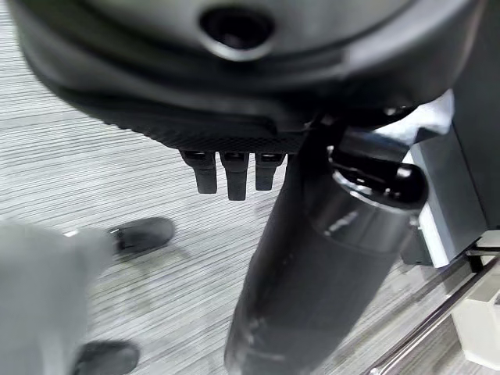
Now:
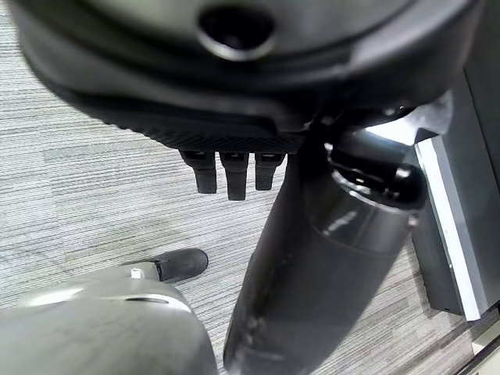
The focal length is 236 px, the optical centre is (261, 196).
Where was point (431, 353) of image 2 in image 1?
[408, 306]
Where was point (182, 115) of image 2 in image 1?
on the gripper
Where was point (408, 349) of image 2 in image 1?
[385, 303]
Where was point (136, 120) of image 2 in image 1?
on the gripper
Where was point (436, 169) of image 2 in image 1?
hidden
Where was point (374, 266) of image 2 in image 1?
on the gripper
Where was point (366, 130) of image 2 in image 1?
moved
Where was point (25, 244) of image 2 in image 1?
out of view
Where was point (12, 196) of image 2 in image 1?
out of view
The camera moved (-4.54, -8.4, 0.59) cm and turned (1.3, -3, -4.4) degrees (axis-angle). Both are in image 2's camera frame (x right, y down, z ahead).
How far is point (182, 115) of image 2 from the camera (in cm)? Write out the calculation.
Same point in image 1: it moves with the camera, so can't triangulate
Depth by eye ~ 6.5 cm
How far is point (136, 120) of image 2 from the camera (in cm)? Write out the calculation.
Same point in image 1: it moves with the camera, so can't triangulate
Depth by eye ~ 6.6 cm
